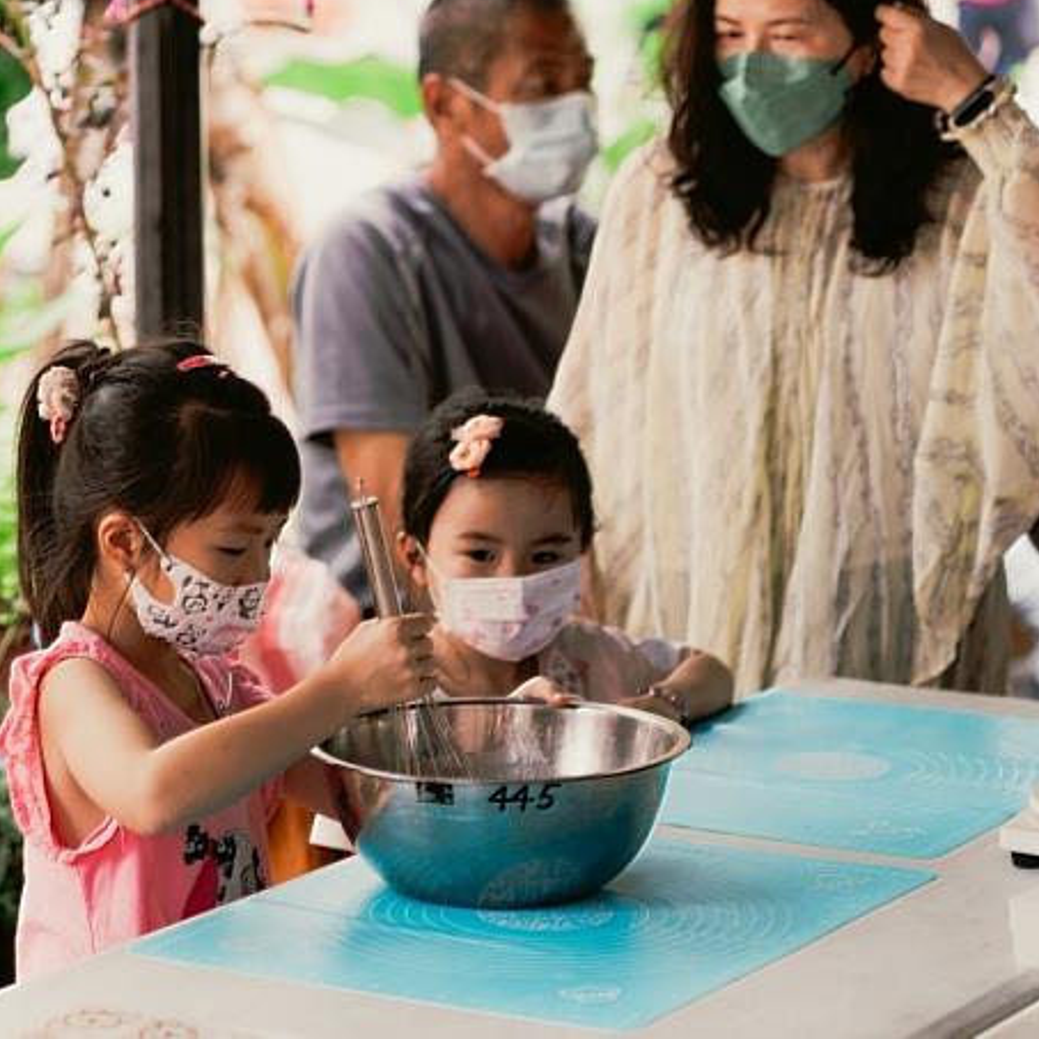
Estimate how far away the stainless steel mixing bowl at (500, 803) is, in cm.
195.5
